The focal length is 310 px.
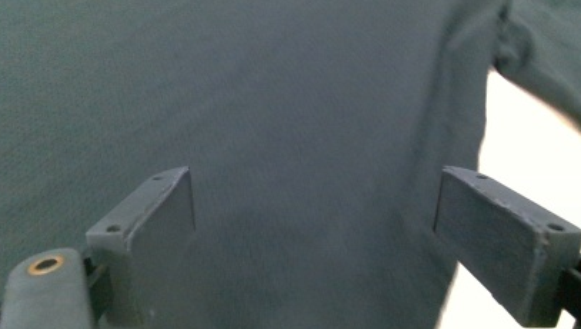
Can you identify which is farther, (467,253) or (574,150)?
(574,150)

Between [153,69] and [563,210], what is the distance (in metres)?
0.219

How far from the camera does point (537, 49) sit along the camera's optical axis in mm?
178

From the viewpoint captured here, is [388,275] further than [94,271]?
Yes

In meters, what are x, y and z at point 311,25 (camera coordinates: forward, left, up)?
(0.187, -0.013, 0.084)

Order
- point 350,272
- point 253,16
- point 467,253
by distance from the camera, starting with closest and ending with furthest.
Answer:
1. point 467,253
2. point 350,272
3. point 253,16

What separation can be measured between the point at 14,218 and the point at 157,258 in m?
0.115

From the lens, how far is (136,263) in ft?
0.211

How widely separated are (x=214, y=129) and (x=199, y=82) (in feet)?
0.102

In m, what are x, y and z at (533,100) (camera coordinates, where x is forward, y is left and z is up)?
(0.168, -0.131, 0.034)

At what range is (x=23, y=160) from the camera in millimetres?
152

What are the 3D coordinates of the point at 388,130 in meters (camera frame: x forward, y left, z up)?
(0.163, -0.052, 0.018)

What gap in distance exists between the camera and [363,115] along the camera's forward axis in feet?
0.547

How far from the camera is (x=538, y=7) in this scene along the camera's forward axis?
192 millimetres

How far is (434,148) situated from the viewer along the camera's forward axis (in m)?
0.162

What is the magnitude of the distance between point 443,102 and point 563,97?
6.1 centimetres

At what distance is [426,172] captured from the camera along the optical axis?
157mm

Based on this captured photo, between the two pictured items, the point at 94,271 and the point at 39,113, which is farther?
the point at 39,113

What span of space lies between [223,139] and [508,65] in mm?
165

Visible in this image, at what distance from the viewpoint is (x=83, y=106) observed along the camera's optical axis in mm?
164

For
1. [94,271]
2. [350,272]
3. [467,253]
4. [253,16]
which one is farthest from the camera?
[253,16]

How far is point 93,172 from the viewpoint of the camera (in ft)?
0.490

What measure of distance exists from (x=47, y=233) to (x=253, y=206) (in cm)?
9.2
